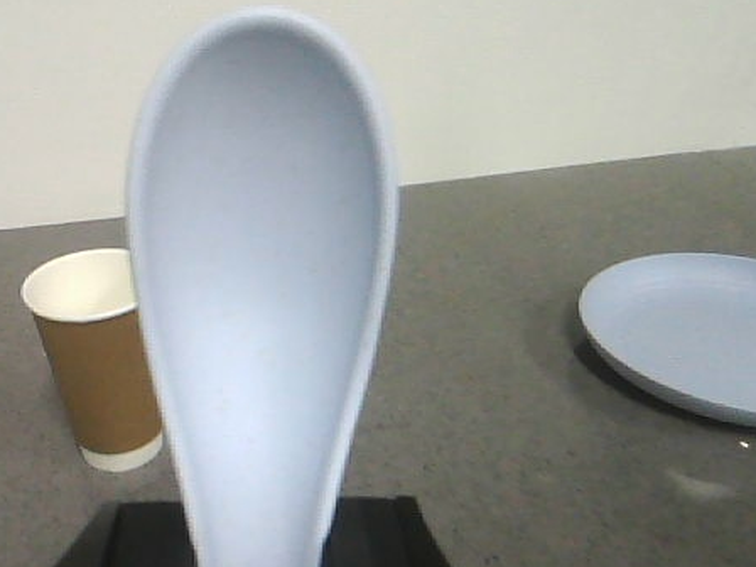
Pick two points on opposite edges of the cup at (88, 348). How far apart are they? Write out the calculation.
Physical size ~ 15.0 cm
Endpoints: (70, 253), (112, 472)
Size in pixels = sqrt((112 - 70)**2 + (472 - 253)**2) = 223 px
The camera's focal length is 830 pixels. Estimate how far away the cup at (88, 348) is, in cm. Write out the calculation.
Depth = focal length * physical size / size in pixels = 830 * 15.0 / 223 = 55.8 cm
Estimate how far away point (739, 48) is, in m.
0.921
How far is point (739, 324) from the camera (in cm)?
65.3
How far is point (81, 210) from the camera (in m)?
0.912
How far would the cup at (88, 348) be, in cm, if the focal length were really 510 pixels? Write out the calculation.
Depth = focal length * physical size / size in pixels = 510 * 15.0 / 223 = 34.3 cm
